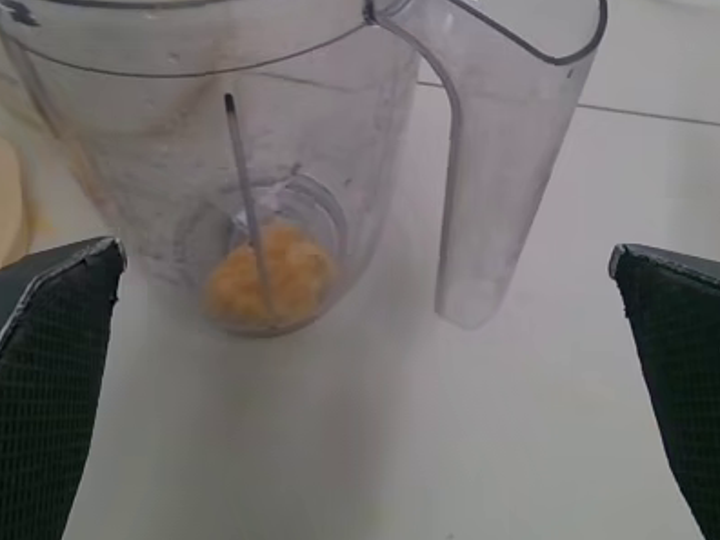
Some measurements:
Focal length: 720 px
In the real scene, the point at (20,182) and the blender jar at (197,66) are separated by 192 mm, point to point.
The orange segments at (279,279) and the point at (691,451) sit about 189 mm from each other.
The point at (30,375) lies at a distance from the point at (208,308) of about 208 mm.
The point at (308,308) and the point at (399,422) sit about 54 mm from each other.
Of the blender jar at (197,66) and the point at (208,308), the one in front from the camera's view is the blender jar at (197,66).
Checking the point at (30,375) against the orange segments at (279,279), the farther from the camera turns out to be the orange segments at (279,279).
